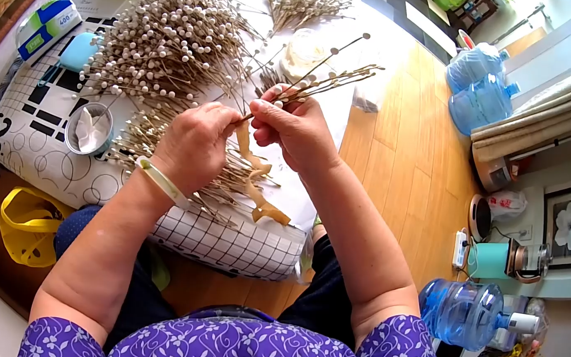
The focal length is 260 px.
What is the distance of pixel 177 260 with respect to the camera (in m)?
0.665

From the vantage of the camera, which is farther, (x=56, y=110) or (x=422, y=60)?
(x=422, y=60)

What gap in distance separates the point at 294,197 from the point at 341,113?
193 millimetres

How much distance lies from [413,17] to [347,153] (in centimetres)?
141.7

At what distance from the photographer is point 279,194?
39.6 cm

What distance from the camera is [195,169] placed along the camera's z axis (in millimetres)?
236

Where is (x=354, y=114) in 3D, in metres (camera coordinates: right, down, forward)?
(0.282, -0.254, 0.976)

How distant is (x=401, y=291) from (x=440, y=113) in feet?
4.310

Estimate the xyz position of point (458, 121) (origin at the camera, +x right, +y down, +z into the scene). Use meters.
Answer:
(1.049, -0.343, 1.237)

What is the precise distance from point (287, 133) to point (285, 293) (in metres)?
0.634

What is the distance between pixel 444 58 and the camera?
1462mm

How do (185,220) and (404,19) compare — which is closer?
(185,220)

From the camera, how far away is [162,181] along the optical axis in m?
0.226

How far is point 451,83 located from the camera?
4.212 ft

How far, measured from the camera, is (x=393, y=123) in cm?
105.3

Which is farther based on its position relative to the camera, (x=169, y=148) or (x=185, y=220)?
(x=185, y=220)

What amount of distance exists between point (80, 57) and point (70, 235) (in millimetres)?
310

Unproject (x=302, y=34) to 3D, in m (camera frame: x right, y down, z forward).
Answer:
(0.039, -0.254, 0.399)

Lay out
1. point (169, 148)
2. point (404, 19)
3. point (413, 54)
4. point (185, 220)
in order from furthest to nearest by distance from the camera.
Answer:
point (404, 19) > point (413, 54) > point (185, 220) > point (169, 148)

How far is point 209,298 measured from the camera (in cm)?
67.1

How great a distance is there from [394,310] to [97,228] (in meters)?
0.341

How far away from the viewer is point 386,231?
289mm

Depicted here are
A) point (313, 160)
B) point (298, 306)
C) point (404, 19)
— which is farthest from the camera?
point (404, 19)
